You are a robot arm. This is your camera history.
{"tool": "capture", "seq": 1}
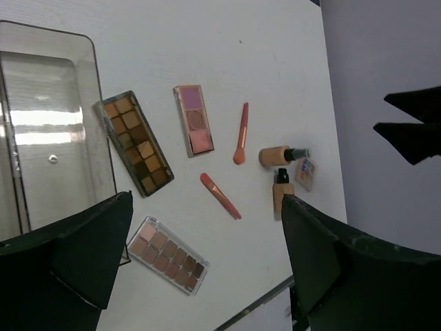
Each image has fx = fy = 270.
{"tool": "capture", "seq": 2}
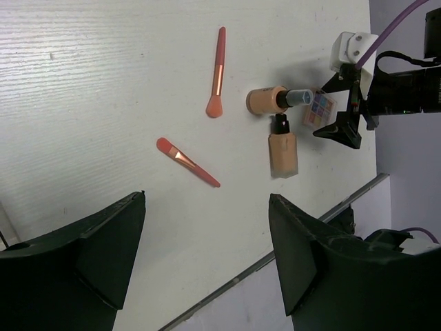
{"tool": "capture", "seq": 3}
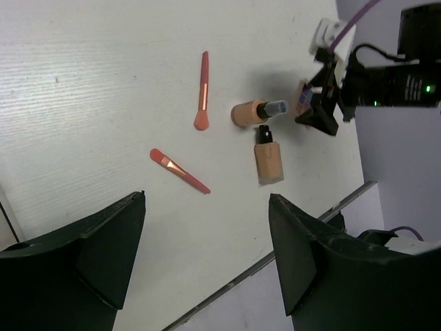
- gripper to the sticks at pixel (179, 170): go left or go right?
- Left
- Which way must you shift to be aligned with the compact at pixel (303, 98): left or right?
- Right
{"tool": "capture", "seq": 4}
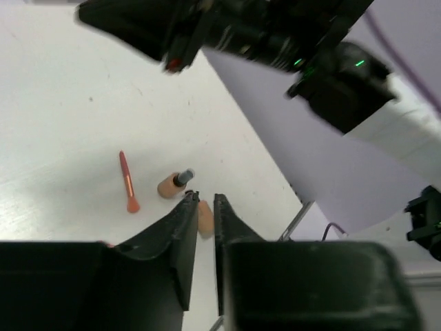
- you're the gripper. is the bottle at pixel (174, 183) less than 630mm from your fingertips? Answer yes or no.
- Yes
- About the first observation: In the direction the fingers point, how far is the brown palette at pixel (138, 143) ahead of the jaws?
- 164mm
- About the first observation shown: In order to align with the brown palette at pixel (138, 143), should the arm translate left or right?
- Left
